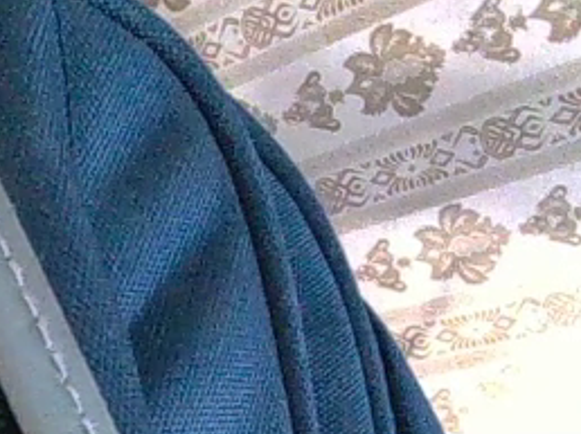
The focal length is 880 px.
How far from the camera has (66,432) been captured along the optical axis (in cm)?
7.5

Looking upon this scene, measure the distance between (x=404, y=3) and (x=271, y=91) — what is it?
11.8 cm

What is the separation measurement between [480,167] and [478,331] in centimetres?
13.5

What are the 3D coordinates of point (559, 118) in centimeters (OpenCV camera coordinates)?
(18.0, -6.4, 64.4)

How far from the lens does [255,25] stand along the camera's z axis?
0.688 metres

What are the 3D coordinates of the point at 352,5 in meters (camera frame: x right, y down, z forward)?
(0.041, -0.147, 0.660)

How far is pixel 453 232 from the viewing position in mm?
695

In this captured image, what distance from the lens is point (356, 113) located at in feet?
2.255

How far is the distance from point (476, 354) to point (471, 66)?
0.228 metres

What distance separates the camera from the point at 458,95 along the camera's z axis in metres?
0.660

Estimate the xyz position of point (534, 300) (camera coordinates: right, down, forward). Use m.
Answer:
(0.183, 0.065, 0.695)

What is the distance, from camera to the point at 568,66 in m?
0.630

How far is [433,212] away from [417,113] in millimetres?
77

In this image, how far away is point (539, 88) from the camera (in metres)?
0.641

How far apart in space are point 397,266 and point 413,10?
19.4 cm

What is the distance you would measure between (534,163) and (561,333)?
0.137 meters

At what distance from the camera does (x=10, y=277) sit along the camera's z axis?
8.1 centimetres

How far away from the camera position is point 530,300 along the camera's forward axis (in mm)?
695
